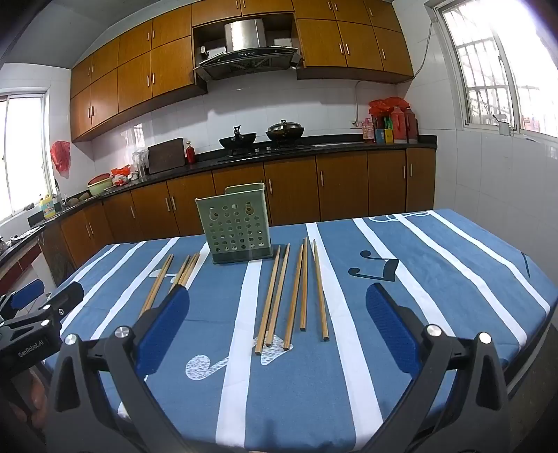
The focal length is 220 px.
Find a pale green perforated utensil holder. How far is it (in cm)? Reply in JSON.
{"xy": [233, 219], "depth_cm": 40.3}
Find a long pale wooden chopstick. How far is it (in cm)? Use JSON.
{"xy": [316, 258], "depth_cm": 40.8}
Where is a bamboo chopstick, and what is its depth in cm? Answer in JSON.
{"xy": [276, 263], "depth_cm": 40.6}
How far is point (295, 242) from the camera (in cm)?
48.9
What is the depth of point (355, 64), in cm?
137.0
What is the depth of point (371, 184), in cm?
158.0
